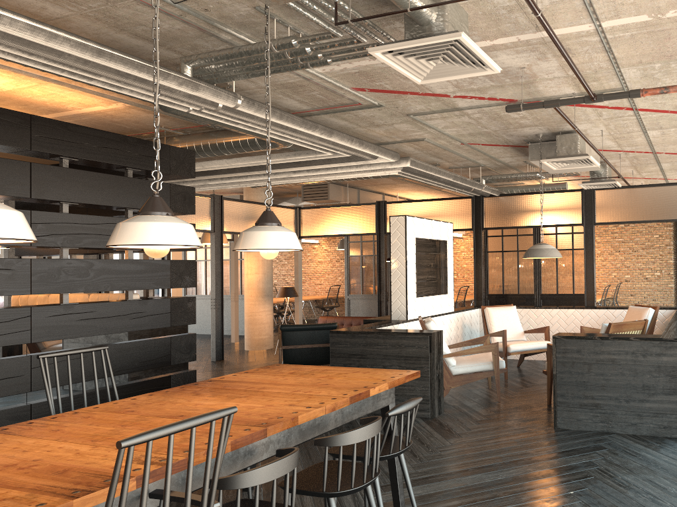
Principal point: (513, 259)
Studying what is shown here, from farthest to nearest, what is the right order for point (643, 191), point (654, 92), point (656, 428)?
point (643, 191) > point (656, 428) > point (654, 92)

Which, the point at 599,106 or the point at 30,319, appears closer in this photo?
the point at 30,319

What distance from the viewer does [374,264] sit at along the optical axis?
38.1 ft

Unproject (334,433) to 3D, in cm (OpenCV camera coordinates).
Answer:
(-157, 155, 487)

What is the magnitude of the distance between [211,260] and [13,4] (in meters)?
6.24

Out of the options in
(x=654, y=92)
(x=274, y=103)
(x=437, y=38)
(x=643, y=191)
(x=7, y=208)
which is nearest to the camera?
(x=7, y=208)

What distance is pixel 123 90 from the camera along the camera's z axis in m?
3.84

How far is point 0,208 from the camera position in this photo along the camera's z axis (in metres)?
1.79

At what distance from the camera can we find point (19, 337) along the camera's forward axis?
430 centimetres

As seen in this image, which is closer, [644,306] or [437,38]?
[437,38]

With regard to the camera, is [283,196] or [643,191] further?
[283,196]

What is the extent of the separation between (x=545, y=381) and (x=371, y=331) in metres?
2.41

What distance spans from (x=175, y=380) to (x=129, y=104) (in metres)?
2.75

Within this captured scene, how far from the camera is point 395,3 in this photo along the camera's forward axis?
2.99 m

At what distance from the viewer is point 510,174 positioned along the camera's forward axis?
875cm

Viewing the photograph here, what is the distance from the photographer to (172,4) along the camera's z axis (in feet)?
11.0

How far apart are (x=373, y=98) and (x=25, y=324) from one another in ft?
11.1

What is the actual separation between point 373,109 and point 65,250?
2.98 m

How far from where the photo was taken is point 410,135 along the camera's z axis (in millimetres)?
6763

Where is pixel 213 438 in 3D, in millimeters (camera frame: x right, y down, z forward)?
(-871, 522, 1602)

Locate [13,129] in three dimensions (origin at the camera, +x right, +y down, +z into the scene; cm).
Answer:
(-390, -102, 429)

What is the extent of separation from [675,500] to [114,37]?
486 cm

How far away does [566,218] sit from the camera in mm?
9183
